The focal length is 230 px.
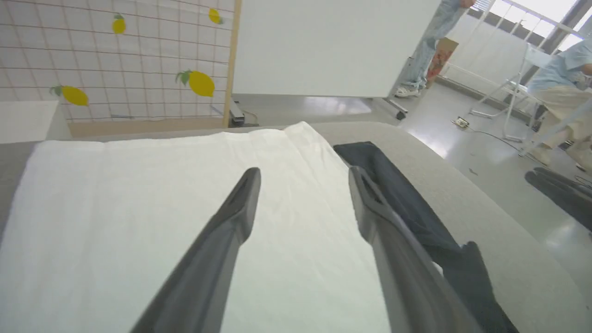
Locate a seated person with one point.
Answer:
(559, 88)

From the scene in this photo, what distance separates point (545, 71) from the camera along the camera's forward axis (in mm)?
1735

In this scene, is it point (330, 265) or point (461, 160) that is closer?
point (330, 265)

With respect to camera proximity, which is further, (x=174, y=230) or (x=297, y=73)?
(x=297, y=73)

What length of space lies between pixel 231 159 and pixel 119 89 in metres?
0.598

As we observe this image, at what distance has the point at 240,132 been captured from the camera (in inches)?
13.47

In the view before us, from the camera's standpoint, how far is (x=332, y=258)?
219 millimetres

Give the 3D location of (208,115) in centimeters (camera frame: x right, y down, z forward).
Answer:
(-31.9, -15.7, 84.5)

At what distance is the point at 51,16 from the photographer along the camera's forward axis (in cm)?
48.3

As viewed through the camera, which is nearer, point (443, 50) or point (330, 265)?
point (330, 265)

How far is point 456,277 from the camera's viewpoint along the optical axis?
237mm

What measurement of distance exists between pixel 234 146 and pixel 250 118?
2.557ft

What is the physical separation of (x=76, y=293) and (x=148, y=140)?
182 millimetres

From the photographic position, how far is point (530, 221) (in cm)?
119.6

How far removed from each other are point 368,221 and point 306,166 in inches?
9.06

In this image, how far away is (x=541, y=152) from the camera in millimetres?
1879

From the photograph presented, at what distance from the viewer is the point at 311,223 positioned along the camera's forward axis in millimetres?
245

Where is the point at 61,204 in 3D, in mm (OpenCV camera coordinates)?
(-202, 40, 188)
